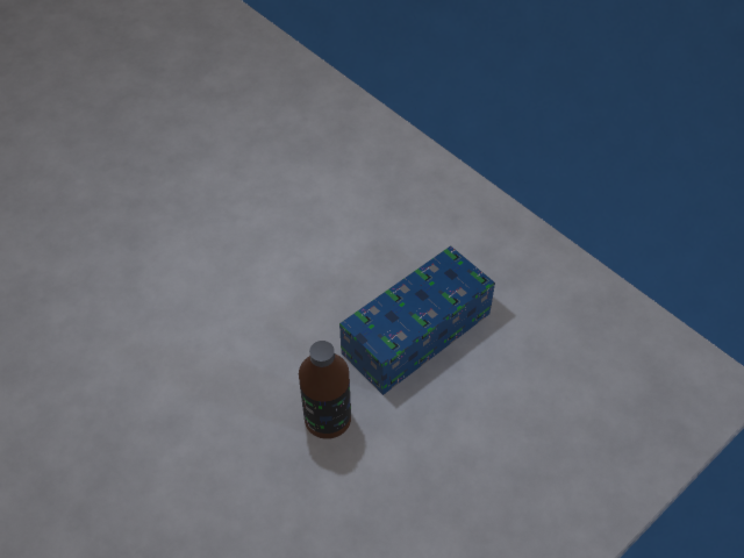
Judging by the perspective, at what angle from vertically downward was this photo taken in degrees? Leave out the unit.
38

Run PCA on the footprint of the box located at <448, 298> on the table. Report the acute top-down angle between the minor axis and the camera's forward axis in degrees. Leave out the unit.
41

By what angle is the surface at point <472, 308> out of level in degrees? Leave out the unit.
90

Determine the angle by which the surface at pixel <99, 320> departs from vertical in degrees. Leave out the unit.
90

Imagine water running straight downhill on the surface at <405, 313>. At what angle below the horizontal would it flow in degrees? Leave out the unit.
0

